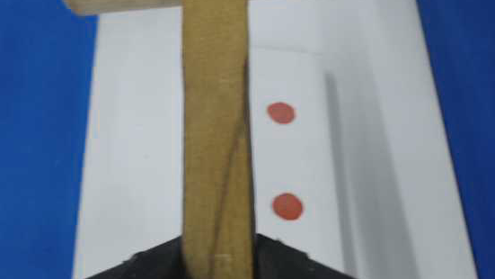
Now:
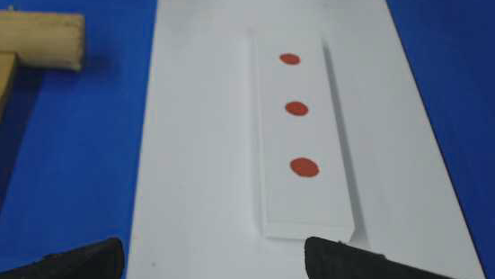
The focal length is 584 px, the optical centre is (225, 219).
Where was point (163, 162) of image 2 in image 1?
out of view
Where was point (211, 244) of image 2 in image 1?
out of view
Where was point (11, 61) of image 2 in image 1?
out of view
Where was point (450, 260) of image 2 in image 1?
out of view
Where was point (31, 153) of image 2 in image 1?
out of view
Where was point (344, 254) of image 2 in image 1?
on the gripper
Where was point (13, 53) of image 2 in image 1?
out of view
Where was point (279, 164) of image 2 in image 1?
out of view
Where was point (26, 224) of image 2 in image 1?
out of view
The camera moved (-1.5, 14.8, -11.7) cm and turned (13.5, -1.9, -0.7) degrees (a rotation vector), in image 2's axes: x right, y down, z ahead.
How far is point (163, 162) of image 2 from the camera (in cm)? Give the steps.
Match in image 1: out of view, so can't triangulate
Estimated depth ≈ 40.5 cm
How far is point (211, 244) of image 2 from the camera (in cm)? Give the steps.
Match in image 1: out of view, so can't triangulate
Estimated depth ≈ 36.4 cm
